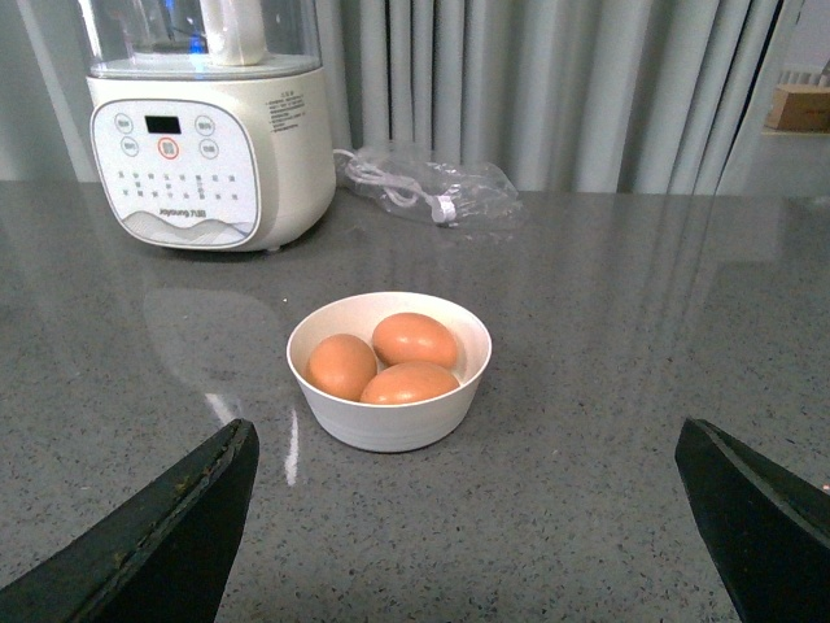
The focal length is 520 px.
The white bowl near 391,415 closer than 0.1 meters to the fingertips?
Options: Yes | No

No

